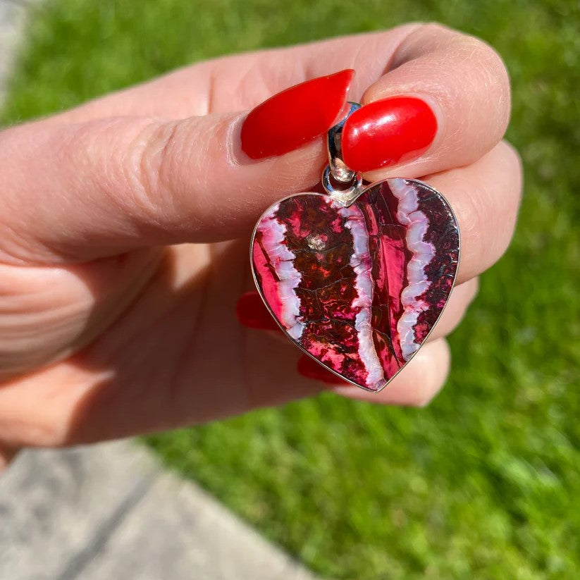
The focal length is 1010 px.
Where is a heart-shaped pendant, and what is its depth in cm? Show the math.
Location: (358, 270)
Endpoints: (352, 103), (364, 388)
Span in pixels = √((364 - 352)² + (388 - 103)²) = 285 px
Actual span ≈ 4.1 cm
Distance = focal length × actual span / span in pixels = 1010 × 4.1 / 285 = 14.5 cm
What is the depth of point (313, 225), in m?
0.143
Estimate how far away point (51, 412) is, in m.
0.197
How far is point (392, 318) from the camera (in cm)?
14.7
